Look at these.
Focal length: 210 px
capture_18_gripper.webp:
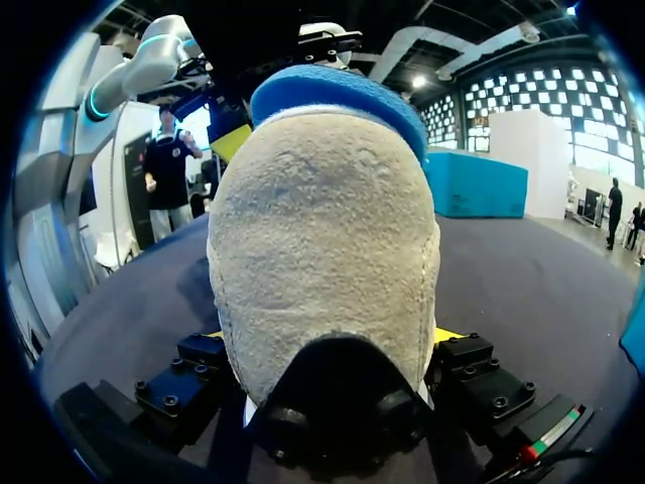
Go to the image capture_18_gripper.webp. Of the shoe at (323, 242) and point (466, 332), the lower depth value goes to the shoe at (323, 242).
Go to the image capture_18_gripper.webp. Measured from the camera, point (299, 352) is 1.9 inches away.
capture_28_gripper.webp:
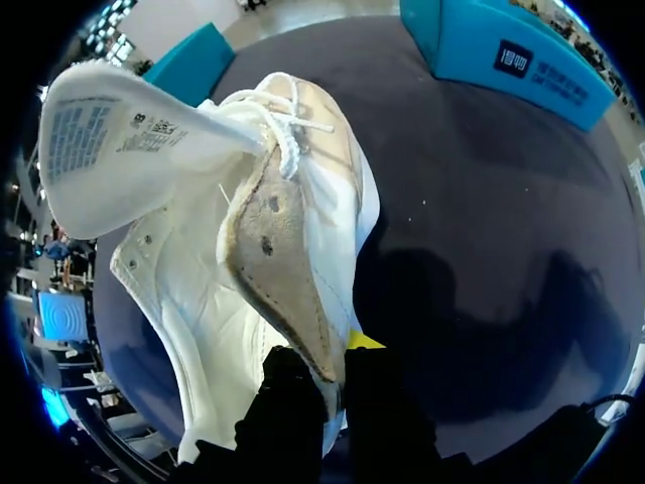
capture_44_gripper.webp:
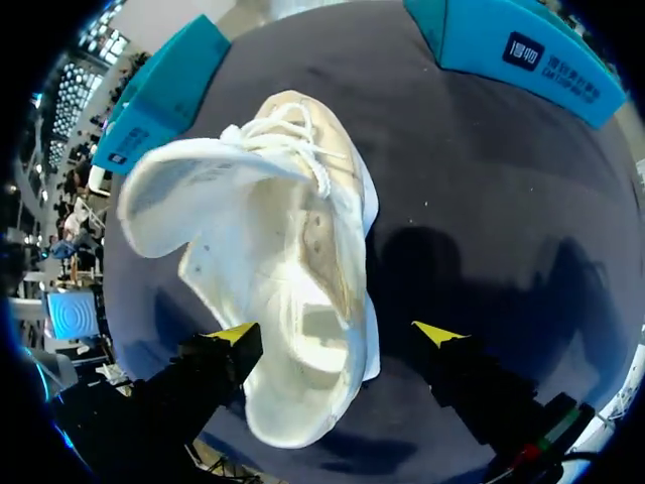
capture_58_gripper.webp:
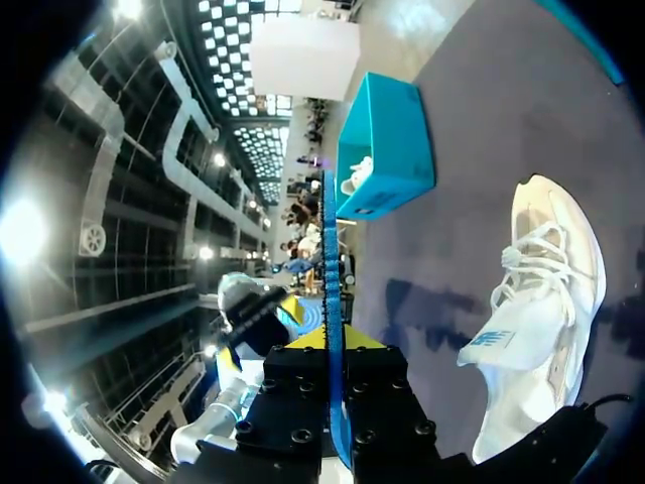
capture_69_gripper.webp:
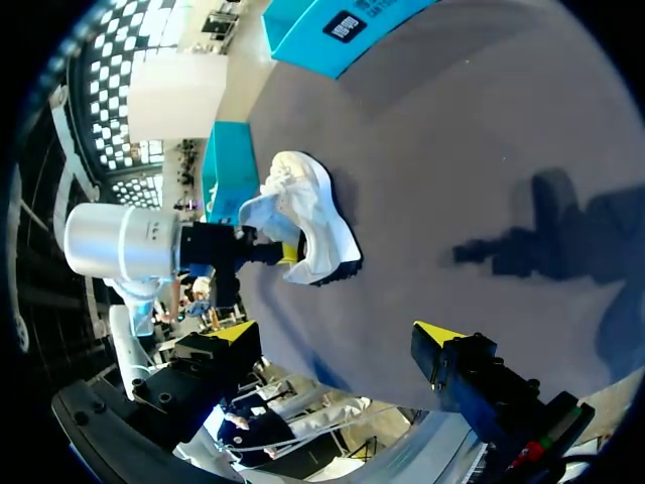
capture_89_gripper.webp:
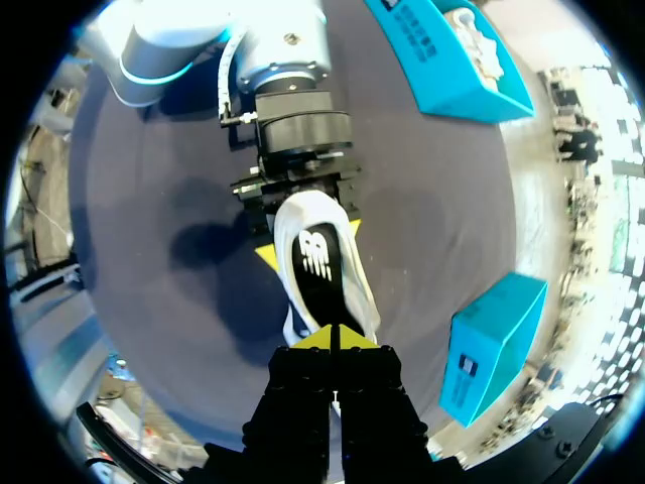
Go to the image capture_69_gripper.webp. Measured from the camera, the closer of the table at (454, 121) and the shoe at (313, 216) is the table.
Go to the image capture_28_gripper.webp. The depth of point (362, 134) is 7.9 inches.
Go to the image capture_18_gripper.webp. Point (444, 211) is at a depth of 16.0 inches.
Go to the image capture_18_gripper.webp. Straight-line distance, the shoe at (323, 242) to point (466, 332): 5.4 inches.
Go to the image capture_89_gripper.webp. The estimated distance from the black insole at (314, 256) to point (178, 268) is 7.1 inches.
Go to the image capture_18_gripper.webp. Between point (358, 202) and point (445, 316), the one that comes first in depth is point (358, 202).
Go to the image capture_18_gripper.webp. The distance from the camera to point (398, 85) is 201.4 inches.
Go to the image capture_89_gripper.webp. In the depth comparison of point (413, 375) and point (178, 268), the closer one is point (178, 268).
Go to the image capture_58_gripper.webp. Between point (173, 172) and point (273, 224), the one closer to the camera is point (173, 172).
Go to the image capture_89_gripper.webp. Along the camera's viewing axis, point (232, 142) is 8.6 inches out.
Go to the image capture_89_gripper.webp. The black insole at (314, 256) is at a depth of 9.2 inches.
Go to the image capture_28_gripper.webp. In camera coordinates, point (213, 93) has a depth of 11.6 inches.
